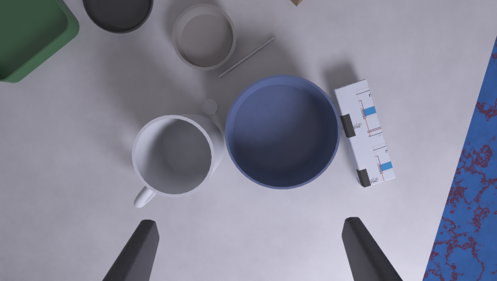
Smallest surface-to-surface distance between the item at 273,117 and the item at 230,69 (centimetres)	3.1
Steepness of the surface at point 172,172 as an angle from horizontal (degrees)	90
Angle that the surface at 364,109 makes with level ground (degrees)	0
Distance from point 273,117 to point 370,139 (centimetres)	10.8
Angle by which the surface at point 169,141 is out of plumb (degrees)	90
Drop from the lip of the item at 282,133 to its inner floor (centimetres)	4.5
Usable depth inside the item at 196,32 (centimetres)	1.2
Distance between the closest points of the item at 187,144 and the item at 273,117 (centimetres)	0.7
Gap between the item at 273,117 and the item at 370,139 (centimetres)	1.2
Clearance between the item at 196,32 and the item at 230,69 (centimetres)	0.7
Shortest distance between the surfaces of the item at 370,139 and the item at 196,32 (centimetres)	11.6
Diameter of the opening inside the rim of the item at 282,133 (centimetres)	11.0
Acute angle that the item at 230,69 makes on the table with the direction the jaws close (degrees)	34
